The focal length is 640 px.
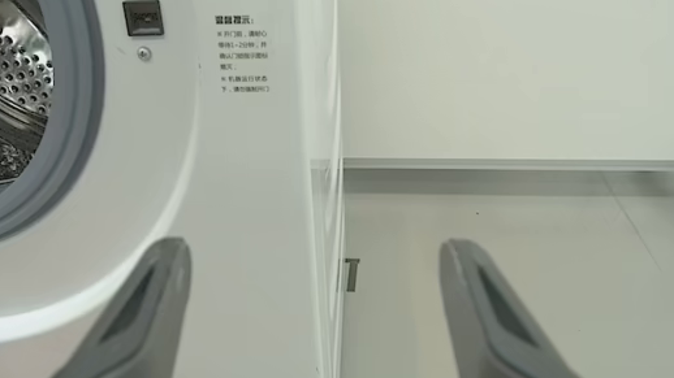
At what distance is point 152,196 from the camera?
0.407 meters

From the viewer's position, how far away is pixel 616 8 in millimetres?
907

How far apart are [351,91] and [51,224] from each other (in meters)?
0.633

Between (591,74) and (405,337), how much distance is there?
481 mm

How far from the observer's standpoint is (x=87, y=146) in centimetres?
39.3

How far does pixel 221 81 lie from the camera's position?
1.151 feet

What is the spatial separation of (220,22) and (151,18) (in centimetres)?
4.6

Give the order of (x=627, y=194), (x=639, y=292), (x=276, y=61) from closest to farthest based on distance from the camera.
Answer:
(x=276, y=61) → (x=639, y=292) → (x=627, y=194)

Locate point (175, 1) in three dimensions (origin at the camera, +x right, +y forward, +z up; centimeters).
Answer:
(-8.8, 34.4, 10.2)

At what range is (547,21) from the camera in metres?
0.921

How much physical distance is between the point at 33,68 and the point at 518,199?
0.758 m

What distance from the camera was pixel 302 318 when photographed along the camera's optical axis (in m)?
0.435

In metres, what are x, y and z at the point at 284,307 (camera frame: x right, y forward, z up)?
(-0.036, 0.429, -0.080)

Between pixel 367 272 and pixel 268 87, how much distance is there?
0.579 meters

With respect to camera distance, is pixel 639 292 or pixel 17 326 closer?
pixel 17 326

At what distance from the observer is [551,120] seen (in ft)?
3.290

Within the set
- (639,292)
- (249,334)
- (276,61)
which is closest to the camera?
(276,61)

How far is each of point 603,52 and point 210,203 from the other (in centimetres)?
74.3

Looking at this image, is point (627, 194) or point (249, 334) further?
point (627, 194)

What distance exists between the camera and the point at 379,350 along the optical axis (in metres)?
0.763

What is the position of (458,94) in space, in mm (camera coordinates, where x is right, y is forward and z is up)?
(181, 987, 142)

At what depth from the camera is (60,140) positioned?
385 millimetres
